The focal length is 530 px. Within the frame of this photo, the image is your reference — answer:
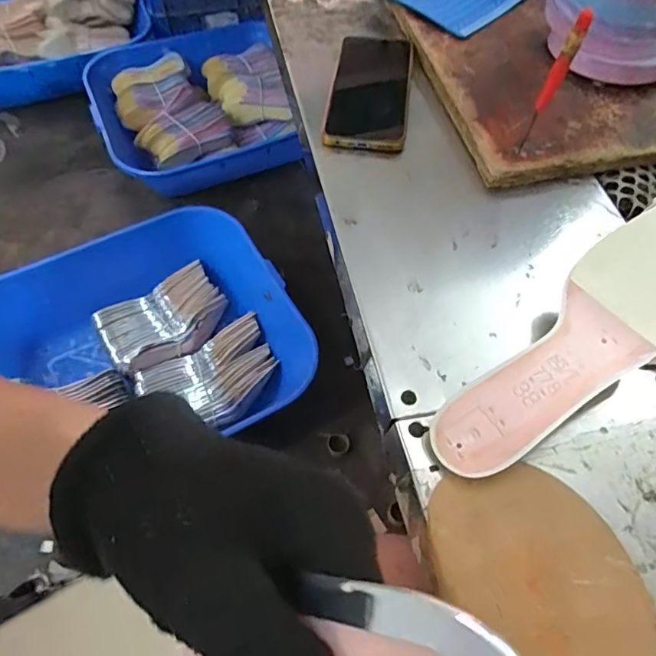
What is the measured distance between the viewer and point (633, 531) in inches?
12.07

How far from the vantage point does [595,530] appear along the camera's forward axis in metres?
0.302

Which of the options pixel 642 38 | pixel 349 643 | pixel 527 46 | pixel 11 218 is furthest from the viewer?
pixel 11 218

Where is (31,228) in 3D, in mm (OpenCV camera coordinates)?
(-736, -246, 1320)

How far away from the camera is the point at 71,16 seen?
157.6cm

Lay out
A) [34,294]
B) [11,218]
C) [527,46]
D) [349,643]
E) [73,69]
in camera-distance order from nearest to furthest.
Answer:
[349,643] → [527,46] → [34,294] → [11,218] → [73,69]

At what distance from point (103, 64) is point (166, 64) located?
0.180 meters

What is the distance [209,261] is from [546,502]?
0.979 m

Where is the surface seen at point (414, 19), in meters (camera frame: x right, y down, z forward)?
(0.091, -0.322, 0.556)

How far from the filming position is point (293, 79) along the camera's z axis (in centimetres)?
54.1

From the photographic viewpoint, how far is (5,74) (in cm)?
145.8

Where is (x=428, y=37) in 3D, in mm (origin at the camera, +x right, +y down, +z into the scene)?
(102, -293, 538)

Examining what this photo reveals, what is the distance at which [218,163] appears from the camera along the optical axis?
128.0cm

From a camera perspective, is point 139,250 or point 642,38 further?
point 139,250

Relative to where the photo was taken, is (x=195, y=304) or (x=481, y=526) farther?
(x=195, y=304)

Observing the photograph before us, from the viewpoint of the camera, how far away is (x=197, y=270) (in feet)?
3.872

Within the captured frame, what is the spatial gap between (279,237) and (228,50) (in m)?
0.594

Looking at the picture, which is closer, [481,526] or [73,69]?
[481,526]

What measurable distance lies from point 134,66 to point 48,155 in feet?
1.148

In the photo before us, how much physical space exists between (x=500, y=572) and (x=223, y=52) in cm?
159.3

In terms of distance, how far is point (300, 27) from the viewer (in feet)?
1.905

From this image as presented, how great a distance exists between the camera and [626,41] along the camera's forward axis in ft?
1.551

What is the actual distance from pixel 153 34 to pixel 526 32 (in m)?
1.267
